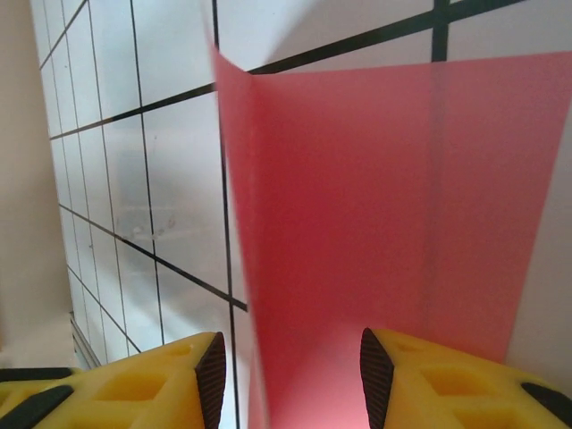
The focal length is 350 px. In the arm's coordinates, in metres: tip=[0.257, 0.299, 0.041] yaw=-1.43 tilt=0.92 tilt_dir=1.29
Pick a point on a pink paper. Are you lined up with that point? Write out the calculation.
Pink paper: at (390, 185)
Where the gripper would land if lowered straight down: (362, 319)
Gap right in the picture ≈ 0.010 m
Gap up in the picture ≈ 0.042 m
Picture right, in the arm's axes = (cos(yaw), sin(yaw)) = (cos(-1.43), sin(-1.43)) = (0.140, -0.990)
Picture up, in the arm's axes = (-sin(yaw), cos(yaw)) = (0.990, 0.140)
Move = gap right × picture right + gap up × picture up = 0.010 × (0.140, -0.990) + 0.042 × (0.990, 0.140) = (0.043, -0.004) m
Goal = tip + move = (0.257, 0.299) + (0.043, -0.004) = (0.300, 0.295) m
Distance to move = √(0.043² + (-0.004)²) = 0.043 m
Lined up (within 0.02 m)? 0.043 ≥ 0.02, so no
